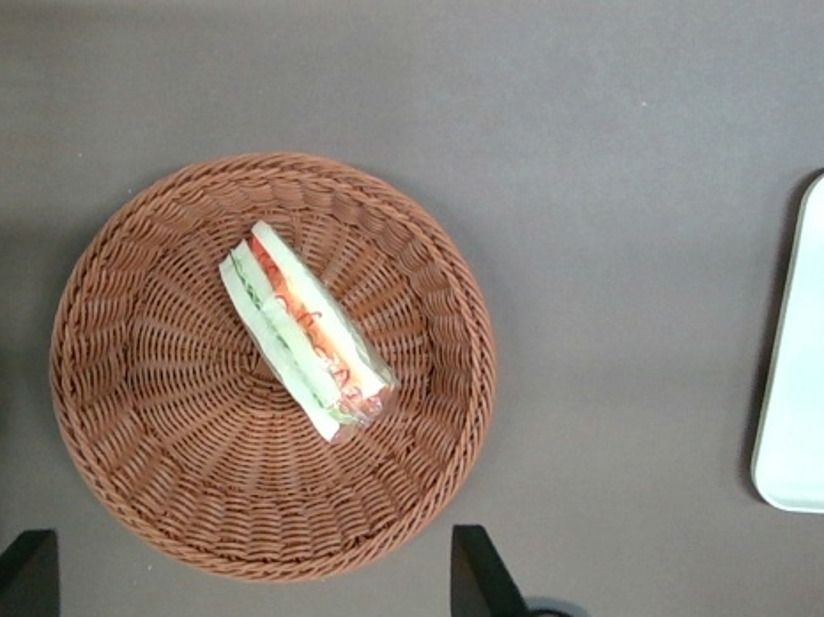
Q1. 20 cm: is the basket at column 154, row 432 wider than that? Write 1 for yes and 0 for no.
A1. 1

Q2. So which is further, the sandwich at column 306, row 331 or the basket at column 154, row 432?
A2. The basket

